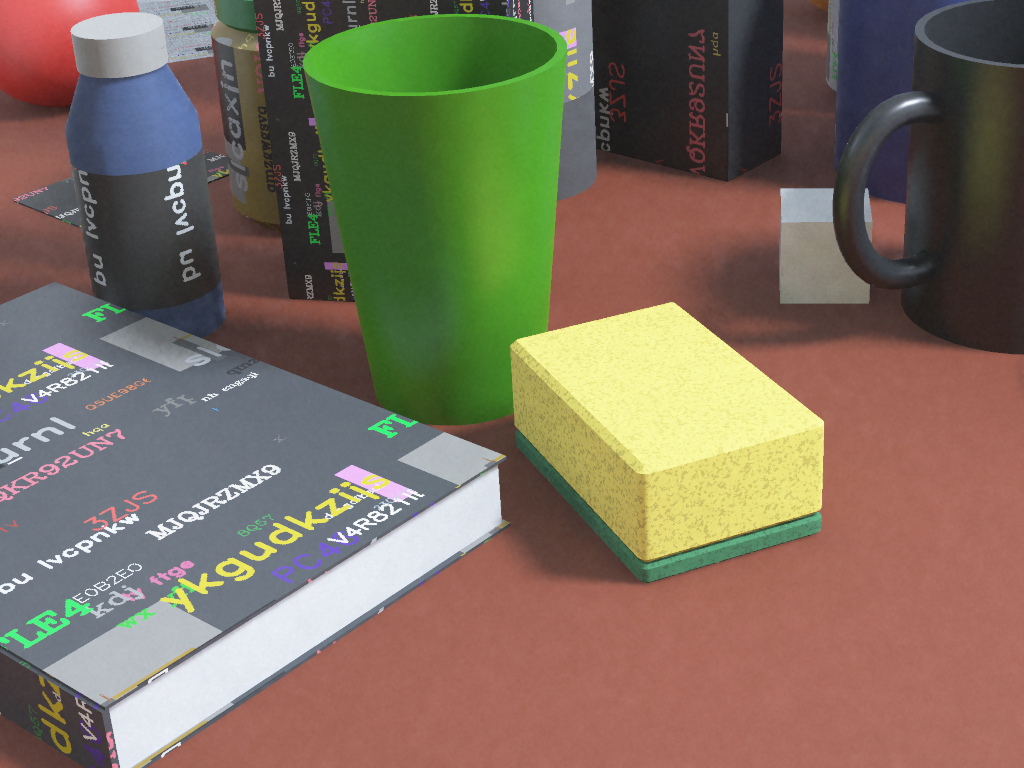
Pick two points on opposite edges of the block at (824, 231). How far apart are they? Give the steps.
Physical size: about 4.1 cm
Edges: (824, 189), (824, 302)
Size in pixels = 302 - 189 = 113 px
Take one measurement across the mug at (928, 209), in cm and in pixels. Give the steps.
Physical size: about 10.5 cm
Edges: (928, 13), (928, 332)
Size in pixels = 332 - 13 = 319 px
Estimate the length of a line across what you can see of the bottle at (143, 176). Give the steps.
Physical size: about 4.4 cm
Edges: (74, 187), (205, 168)
Size in pixels = sqrt((205 - 74)^2 + (187 - 168)^2) = 132 px
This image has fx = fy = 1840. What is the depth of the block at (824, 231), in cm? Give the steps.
Depth = focal length * physical size / size in pixels = 1840 * 4.1 / 113 = 66.8 cm
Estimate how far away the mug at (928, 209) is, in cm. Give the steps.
Depth = focal length * physical size / size in pixels = 1840 * 10.5 / 319 = 60.6 cm
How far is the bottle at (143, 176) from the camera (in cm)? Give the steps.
Depth = focal length * physical size / size in pixels = 1840 * 4.4 / 132 = 61.3 cm
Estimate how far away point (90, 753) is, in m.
0.432
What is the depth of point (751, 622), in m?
0.475
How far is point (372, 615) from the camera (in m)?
0.485
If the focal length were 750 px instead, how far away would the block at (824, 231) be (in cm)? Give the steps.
Depth = focal length * physical size / size in pixels = 750 * 4.1 / 113 = 27.2 cm
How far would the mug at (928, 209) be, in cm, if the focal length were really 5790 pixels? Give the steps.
Depth = focal length * physical size / size in pixels = 5790 * 10.5 / 319 = 190.6 cm
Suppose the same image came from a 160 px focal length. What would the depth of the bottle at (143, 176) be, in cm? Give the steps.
Depth = focal length * physical size / size in pixels = 160 * 4.4 / 132 = 5.3 cm
